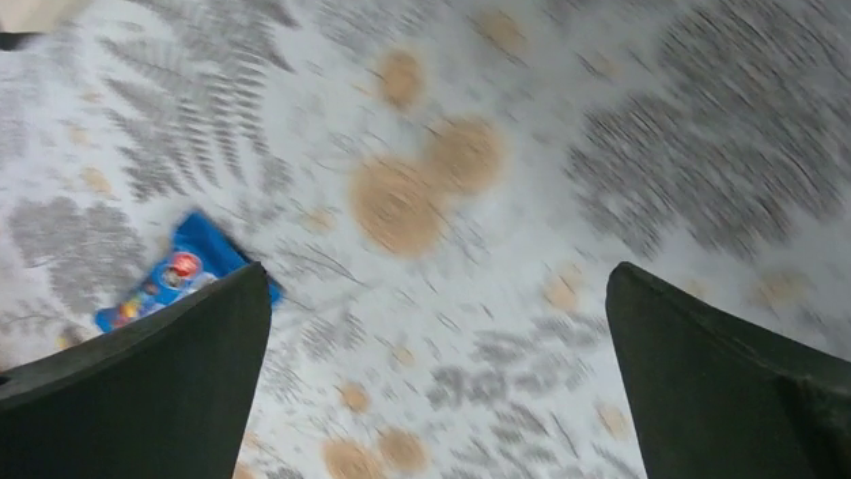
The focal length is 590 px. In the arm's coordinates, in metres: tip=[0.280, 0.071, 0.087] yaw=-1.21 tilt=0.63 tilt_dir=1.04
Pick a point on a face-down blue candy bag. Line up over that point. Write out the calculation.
Face-down blue candy bag: pixel (204, 257)
Spot straight below the gripper: (534, 172)
Error right in the picture ≈ -0.162 m
Error up in the picture ≈ -0.063 m
Picture right, in the arm's axes = (cos(yaw), sin(yaw)) = (cos(-1.21), sin(-1.21)) = (0.353, -0.936)
Picture up, in the arm's axes = (-sin(yaw), cos(yaw)) = (0.936, 0.353)
Move = error right × picture right + error up × picture up = -0.162 × (0.353, -0.936) + (-0.063) × (0.936, 0.353) = (-0.116, 0.129) m
New position = tip + move = (0.280, 0.071) + (-0.116, 0.129) = (0.164, 0.200) m
Length of the move = √((-0.116)² + 0.129²) = 0.173 m
Already lined up (within 0.02 m)? 0.173 ≥ 0.02, so no
